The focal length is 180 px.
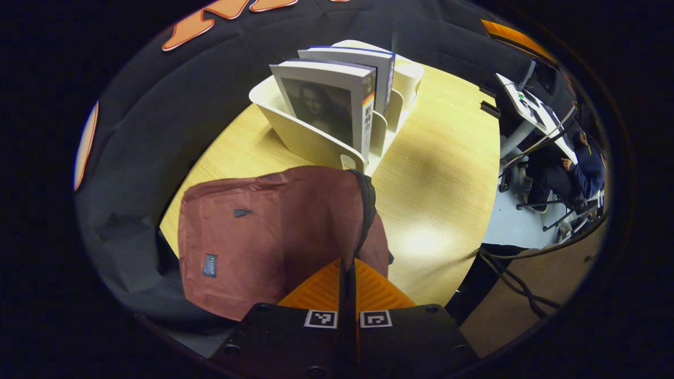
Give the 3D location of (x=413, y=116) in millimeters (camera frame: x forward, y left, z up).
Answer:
(434, -215, 234)

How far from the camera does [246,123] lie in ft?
1.50

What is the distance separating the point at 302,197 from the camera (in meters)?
0.27

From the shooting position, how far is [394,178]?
1.223 feet

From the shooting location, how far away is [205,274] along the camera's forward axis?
0.22 metres

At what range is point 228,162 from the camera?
41.6cm

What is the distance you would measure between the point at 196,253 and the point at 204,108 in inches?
15.47

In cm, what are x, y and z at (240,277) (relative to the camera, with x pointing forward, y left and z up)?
(23.5, 16.4, -16.6)

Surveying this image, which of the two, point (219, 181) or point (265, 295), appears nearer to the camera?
point (265, 295)

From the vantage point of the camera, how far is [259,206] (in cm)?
28.9

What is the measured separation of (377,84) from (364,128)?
9.1 cm

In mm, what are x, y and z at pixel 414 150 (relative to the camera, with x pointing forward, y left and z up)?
(394, -185, 106)

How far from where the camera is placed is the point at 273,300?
0.23 m

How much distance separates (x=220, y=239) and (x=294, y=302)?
0.25 metres

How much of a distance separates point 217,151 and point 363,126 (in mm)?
433

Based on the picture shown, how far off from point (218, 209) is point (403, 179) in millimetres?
375

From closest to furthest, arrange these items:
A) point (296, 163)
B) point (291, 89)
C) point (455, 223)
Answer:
point (291, 89) → point (455, 223) → point (296, 163)

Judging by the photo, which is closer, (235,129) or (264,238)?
(264,238)

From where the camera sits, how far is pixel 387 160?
390 millimetres

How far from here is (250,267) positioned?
0.809 ft

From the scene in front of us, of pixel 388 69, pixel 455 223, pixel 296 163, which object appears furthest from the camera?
pixel 296 163

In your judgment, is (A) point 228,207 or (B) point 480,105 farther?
(B) point 480,105

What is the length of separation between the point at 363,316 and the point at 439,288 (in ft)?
1.09
